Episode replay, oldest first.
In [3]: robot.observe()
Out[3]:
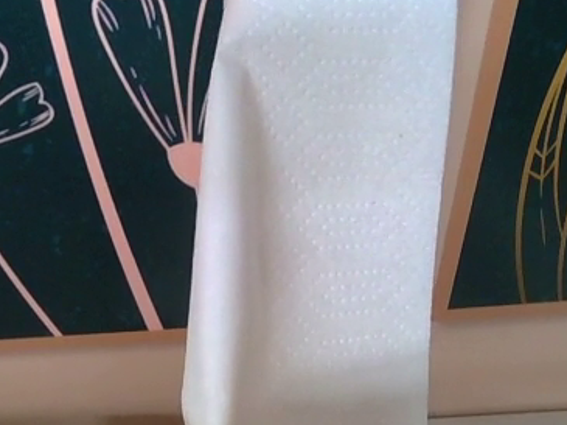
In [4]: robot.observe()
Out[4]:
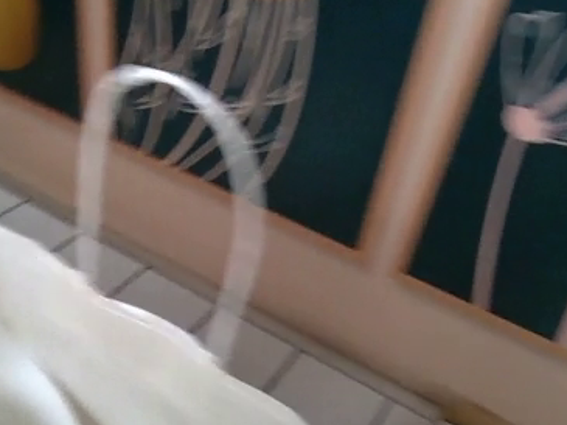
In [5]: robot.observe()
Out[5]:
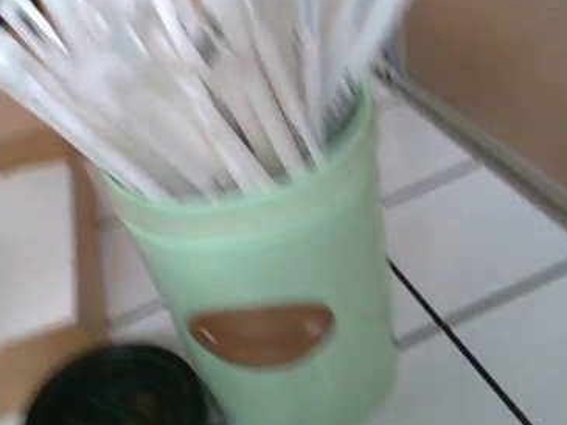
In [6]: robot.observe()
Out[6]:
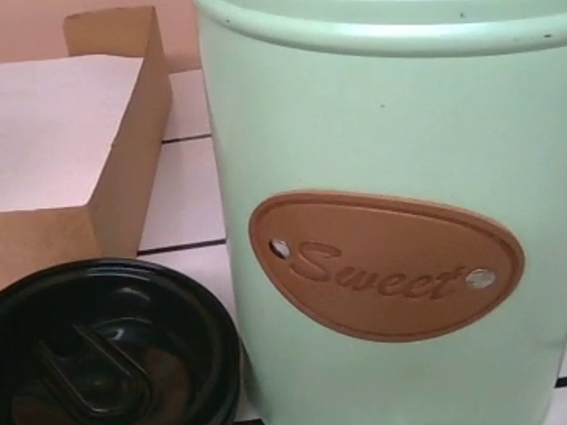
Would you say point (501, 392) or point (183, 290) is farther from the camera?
When point (501, 392) and point (183, 290) are compared by camera distance, the farther is point (183, 290).
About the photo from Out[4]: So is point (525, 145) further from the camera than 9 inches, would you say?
Yes.
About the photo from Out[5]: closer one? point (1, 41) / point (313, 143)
Of point (1, 41) and point (313, 143), the camera is closer to point (1, 41).
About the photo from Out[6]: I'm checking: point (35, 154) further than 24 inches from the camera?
No.
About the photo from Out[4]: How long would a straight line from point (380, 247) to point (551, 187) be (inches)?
The direct distance between point (380, 247) and point (551, 187) works out to 6.0 inches.
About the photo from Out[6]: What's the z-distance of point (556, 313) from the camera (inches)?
The distance from the camera to point (556, 313) is 5.8 inches.
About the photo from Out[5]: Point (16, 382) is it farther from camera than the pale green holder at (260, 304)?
Yes.
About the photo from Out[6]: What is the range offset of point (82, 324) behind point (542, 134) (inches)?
Relative to the camera, point (82, 324) is deeper than point (542, 134) by 3.8 inches.
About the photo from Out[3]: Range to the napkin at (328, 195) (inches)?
The napkin at (328, 195) appears at a camera distance of 5.0 inches.
